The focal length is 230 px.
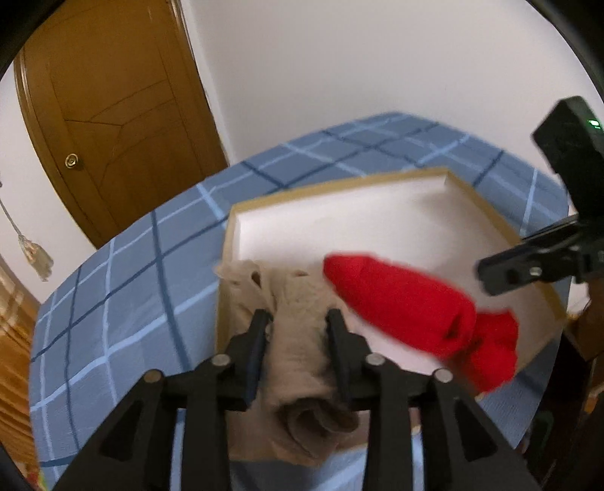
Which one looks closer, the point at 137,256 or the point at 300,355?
the point at 300,355

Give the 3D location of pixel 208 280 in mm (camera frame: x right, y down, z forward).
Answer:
(-102, 26, 261)

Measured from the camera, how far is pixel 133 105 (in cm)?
70.3

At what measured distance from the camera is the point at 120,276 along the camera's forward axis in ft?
0.976

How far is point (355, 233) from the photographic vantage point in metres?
0.261

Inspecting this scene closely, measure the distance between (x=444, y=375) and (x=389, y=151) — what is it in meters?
0.471

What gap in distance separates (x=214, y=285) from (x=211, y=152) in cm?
122.5

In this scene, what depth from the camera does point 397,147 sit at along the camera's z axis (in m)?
0.433

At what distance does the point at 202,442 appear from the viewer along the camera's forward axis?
4.3cm

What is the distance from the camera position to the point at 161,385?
0.204ft

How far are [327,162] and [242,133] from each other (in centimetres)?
97.3

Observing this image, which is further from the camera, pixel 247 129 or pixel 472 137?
pixel 247 129

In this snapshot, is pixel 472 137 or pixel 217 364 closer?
pixel 217 364

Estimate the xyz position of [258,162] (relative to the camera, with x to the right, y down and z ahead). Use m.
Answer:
(-0.079, -0.212, 0.474)

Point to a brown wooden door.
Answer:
(113, 113)

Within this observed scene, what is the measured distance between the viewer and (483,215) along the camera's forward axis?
228 mm

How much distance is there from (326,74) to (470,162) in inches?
23.83

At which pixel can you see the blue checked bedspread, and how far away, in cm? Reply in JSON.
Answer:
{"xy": [132, 283], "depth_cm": 28.1}

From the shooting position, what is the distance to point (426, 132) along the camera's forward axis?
495 millimetres
